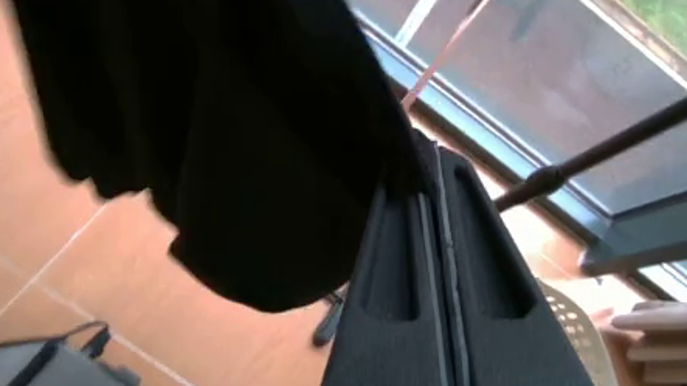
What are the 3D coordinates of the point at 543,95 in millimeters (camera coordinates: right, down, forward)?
(536, -260, 1295)

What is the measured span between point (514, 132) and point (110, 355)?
3.894 ft

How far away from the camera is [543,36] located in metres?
1.151

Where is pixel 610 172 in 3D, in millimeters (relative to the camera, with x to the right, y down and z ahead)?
(768, -57, 1379)

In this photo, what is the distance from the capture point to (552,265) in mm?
1461

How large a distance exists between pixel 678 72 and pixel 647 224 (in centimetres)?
48.3

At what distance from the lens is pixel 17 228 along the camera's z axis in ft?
3.739

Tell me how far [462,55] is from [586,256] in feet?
2.370

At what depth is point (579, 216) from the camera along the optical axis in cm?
147.3

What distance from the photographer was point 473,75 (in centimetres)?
138.6

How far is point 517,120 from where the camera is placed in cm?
142.7

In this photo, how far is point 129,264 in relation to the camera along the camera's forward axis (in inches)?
46.17

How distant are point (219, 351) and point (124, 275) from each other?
27.0 cm

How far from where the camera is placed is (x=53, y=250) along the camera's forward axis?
1.145 meters

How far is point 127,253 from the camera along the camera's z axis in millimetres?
1178

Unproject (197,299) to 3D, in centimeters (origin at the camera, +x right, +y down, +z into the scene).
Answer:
(-32.8, 24.5, 118.5)

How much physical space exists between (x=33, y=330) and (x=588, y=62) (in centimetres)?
135.4

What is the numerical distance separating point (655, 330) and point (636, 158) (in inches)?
19.25
